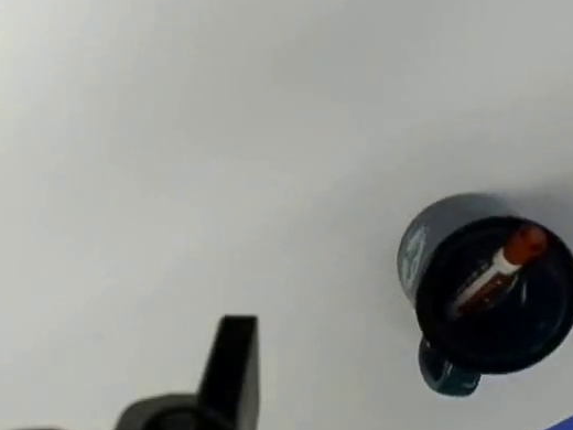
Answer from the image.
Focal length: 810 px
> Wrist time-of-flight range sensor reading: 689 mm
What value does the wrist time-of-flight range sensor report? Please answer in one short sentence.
The wrist time-of-flight range sensor reports 689 mm.
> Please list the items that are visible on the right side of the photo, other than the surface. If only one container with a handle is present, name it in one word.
Mug
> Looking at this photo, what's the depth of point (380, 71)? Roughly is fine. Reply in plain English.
From the lens, point (380, 71) is about 546 mm away.
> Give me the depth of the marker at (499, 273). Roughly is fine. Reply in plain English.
From the viewpoint of this photo, the marker at (499, 273) is 493 mm away.
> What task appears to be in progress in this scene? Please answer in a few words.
Possibly placing or retrieving an object
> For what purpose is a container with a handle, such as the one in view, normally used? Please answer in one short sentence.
It is normally used for drinking beverages.
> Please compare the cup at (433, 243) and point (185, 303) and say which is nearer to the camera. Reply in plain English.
In the depth comparison of the cup at (433, 243) and point (185, 303), the closer one is the cup at (433, 243).
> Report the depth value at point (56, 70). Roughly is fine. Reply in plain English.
Relative to the camera, point (56, 70) sits at a depth of 535 mm.
